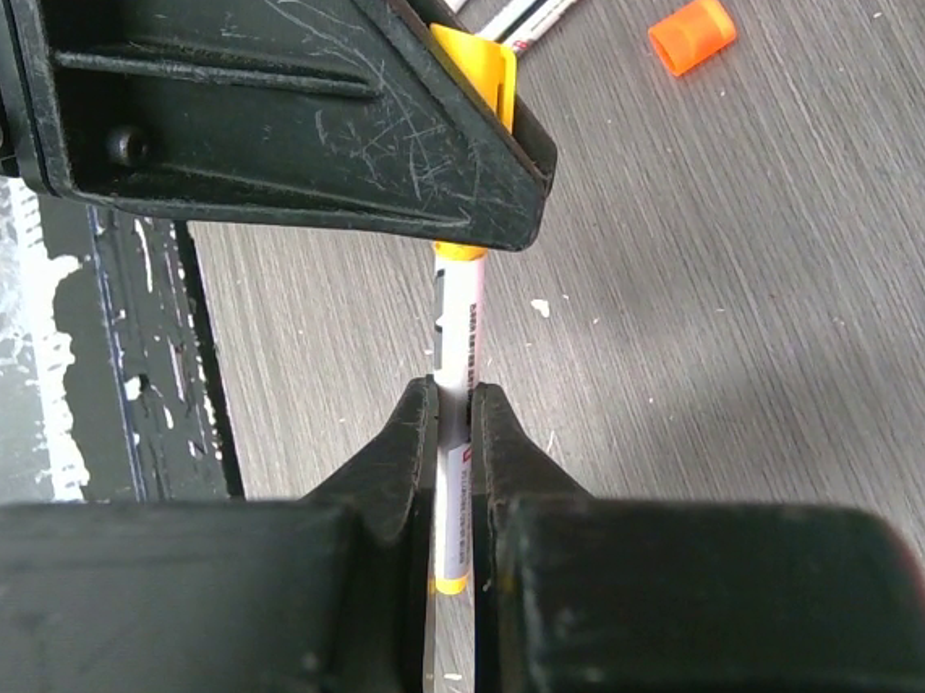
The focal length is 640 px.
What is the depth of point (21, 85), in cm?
9.5
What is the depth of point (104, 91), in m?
0.102
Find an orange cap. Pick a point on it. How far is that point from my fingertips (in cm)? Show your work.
Where the fingertips would meet: pixel (456, 396), depth ≈ 14.9 cm
Orange cap: pixel (686, 38), depth ≈ 29.3 cm
Forward = object depth − fingertip depth = 29.3 − 14.9 = 14.4 cm
Right of the fingertips ≈ 10.4 cm
Down from the fingertips ≈ -14.8 cm
Straight-line distance = √(forward² + right² + down²) = √(14.4² + 10.4² + (-14.8)²) = 23.1 cm
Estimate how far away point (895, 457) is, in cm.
25.9
